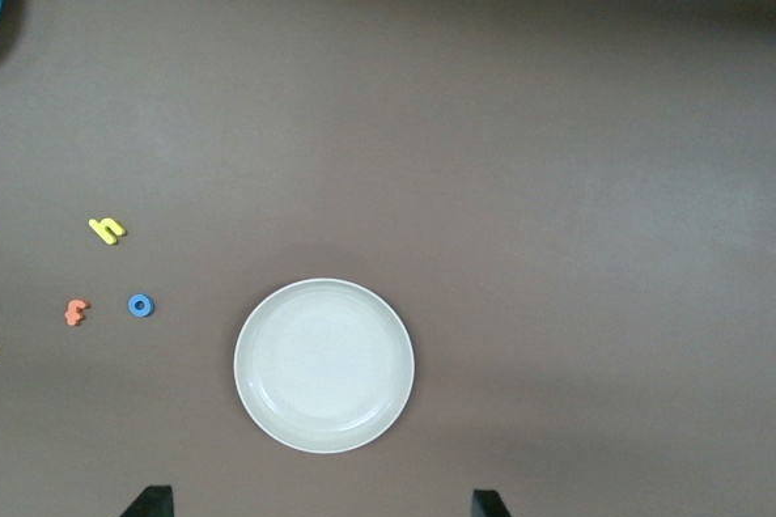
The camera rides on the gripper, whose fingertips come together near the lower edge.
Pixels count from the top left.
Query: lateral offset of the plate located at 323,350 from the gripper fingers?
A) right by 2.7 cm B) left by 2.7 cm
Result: B)
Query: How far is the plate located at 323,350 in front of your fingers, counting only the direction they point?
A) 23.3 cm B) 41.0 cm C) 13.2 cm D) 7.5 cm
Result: B)
